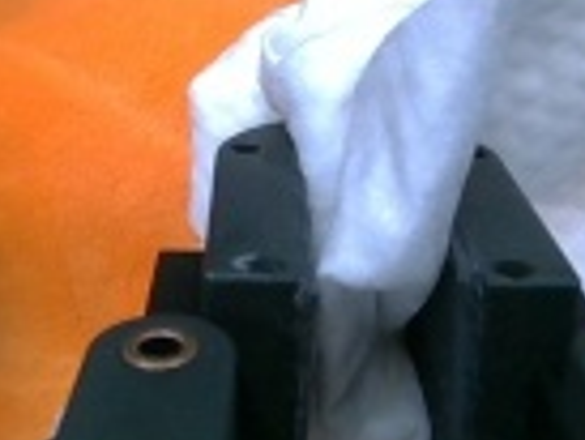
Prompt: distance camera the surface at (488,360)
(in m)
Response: 0.076 m

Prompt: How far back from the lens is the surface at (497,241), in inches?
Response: 3.2 in

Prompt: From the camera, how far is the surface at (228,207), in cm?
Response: 8.4 cm

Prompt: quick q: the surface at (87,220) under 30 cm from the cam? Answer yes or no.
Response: yes

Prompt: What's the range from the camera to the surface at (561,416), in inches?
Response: 2.9 in

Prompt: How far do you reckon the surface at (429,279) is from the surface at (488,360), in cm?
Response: 1.0 cm

